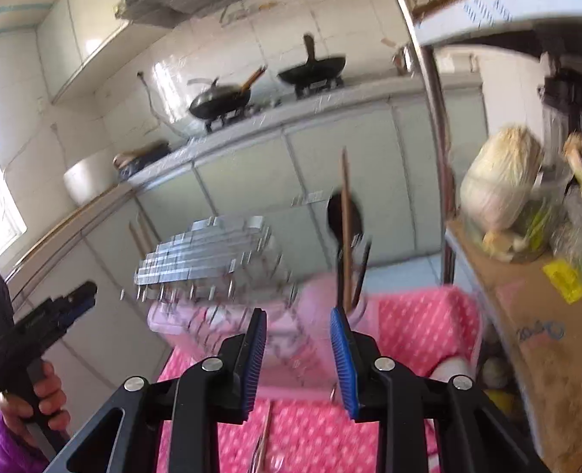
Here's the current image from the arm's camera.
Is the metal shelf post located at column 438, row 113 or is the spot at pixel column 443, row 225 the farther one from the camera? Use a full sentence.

Between the metal shelf post located at column 438, row 113 and the spot at pixel column 443, row 225, the one lying at greater depth is the spot at pixel column 443, row 225.

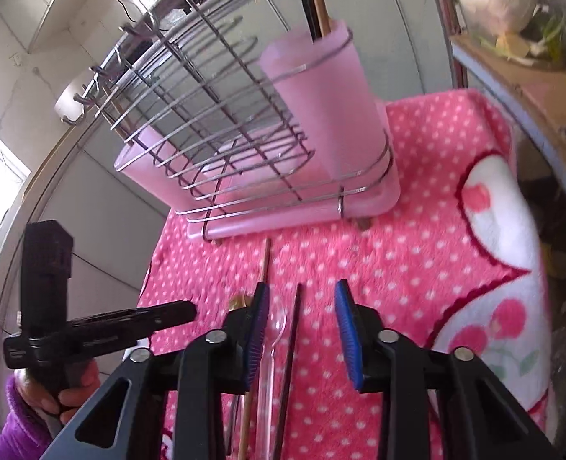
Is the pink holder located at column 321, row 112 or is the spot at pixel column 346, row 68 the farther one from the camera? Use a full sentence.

Between the pink holder located at column 321, row 112 and the spot at pixel column 346, row 68, the one lying at greater depth is the pink holder located at column 321, row 112.

